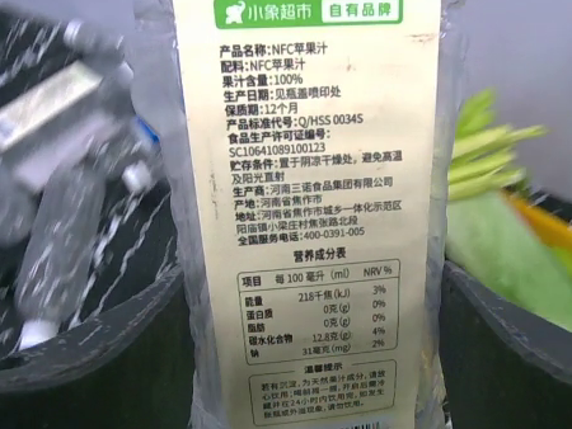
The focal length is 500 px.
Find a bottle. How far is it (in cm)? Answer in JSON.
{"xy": [52, 276], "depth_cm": 50.7}
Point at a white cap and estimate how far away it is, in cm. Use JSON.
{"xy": [36, 331], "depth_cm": 47.9}
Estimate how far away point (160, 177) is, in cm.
60.8
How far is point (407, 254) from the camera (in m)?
0.123
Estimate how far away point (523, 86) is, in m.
0.563
